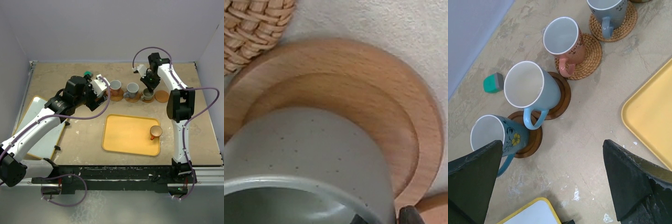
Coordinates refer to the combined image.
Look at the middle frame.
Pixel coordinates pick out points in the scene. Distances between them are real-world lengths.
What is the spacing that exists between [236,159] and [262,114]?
42 mm

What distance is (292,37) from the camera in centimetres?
15.7

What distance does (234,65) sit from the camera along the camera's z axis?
0.157 m

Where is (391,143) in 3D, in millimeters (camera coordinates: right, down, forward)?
(22, 12, 168)

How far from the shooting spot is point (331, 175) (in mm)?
118

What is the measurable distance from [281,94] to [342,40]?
0.029 m

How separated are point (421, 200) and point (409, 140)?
0.119 feet

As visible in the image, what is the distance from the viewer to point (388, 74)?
0.153 metres

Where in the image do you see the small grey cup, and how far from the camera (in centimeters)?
(296, 166), 11.8 centimeters

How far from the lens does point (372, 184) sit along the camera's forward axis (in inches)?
4.96

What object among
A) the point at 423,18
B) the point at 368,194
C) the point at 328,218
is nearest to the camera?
the point at 368,194

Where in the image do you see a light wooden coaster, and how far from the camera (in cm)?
(368, 100), 16.0 cm

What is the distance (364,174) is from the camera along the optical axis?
0.126m

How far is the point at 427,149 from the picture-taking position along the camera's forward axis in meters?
0.168

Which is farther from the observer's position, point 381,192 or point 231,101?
point 231,101

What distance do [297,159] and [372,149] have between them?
3.3 centimetres

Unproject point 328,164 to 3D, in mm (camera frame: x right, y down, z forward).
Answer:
(-2, 15, 121)

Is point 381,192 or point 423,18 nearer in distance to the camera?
point 381,192

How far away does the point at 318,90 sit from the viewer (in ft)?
0.522
